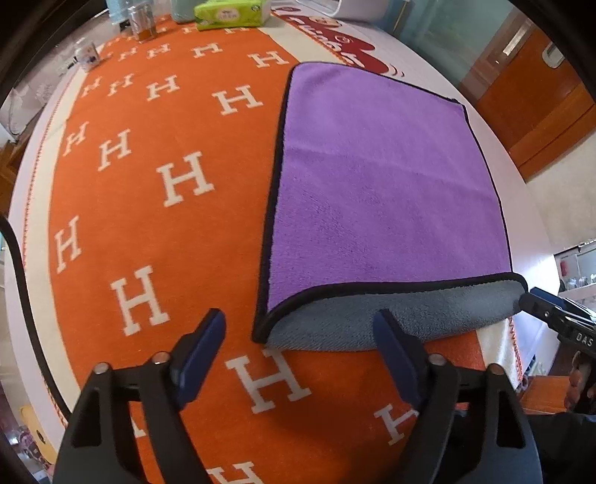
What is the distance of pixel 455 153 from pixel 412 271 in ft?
0.595

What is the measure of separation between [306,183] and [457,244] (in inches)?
6.15

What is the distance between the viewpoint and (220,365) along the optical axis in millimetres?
141

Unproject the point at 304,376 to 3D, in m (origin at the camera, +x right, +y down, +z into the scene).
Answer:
(0.006, 0.088, 0.146)

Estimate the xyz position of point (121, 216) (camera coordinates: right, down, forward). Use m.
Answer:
(-0.156, -0.032, 0.159)

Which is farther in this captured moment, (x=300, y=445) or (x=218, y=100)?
(x=218, y=100)

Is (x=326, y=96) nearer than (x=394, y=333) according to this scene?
No

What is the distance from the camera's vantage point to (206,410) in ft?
0.426

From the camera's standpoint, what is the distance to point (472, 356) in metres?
0.160

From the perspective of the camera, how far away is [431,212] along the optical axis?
187 mm

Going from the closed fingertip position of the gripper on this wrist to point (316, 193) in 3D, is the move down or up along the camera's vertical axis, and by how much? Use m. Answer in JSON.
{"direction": "up", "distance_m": 0.081}

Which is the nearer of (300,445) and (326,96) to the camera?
(300,445)

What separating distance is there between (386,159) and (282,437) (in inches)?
10.10

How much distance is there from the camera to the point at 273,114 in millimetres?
202

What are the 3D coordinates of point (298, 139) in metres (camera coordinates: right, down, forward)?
(0.002, -0.101, 0.188)

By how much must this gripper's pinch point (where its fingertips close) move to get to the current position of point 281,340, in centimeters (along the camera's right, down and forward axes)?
(-0.9, 2.0, 0.5)

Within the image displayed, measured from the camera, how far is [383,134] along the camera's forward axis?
8.04 inches

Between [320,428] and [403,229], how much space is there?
17.4 centimetres

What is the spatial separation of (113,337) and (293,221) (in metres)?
0.178

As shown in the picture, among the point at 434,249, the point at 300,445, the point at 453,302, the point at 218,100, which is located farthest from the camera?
the point at 218,100

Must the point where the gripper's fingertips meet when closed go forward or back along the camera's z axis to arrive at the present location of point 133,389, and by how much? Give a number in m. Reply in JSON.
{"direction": "back", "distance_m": 0.074}

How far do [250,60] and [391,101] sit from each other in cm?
19.9

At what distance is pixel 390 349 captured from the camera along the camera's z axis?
0.293 feet

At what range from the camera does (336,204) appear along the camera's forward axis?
0.176m

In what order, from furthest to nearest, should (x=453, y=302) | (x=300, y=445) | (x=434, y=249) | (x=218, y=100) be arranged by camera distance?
(x=218, y=100) > (x=434, y=249) > (x=453, y=302) > (x=300, y=445)

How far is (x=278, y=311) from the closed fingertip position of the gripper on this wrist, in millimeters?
10

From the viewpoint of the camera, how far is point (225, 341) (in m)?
0.146
